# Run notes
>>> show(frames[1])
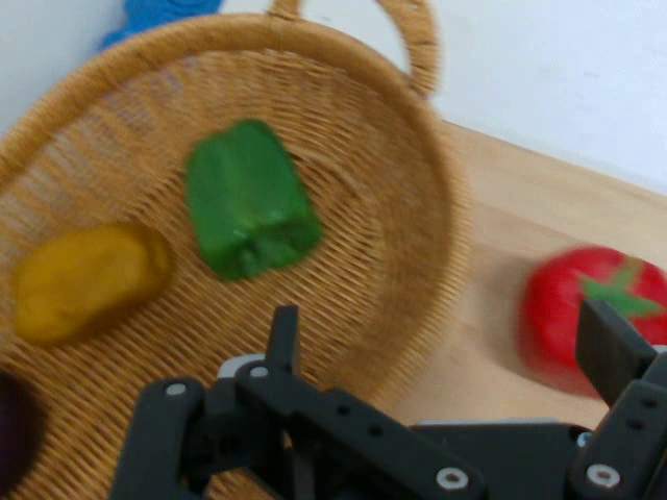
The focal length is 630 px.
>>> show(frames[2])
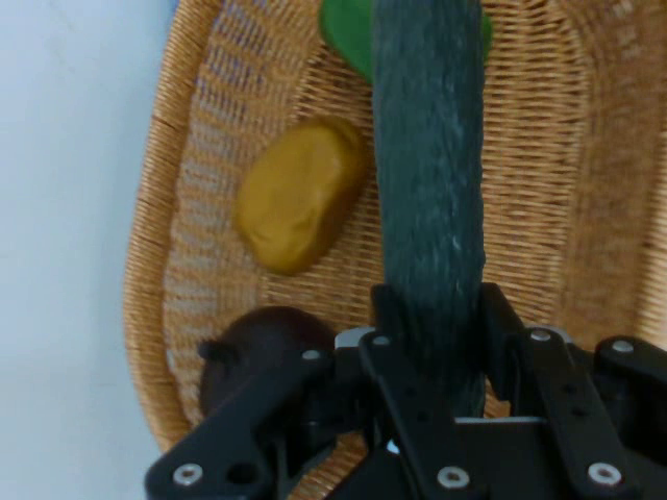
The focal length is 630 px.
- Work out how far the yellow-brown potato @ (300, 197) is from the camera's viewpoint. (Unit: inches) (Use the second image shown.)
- Approx. 11.9in
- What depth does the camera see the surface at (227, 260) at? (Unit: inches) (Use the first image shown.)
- Approx. 13.2in
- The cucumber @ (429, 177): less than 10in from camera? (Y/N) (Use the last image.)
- Y
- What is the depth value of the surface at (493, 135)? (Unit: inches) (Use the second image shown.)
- Approx. 11.8in
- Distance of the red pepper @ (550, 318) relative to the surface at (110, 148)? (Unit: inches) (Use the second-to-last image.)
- Approx. 10.1in
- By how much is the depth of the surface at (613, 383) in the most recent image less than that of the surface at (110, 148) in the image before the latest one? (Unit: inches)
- 8.6in
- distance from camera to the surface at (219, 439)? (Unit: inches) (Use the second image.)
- Approx. 4.6in
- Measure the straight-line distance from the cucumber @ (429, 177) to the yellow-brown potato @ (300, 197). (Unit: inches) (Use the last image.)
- Approx. 5.2in
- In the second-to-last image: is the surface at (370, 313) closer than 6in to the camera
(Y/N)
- N
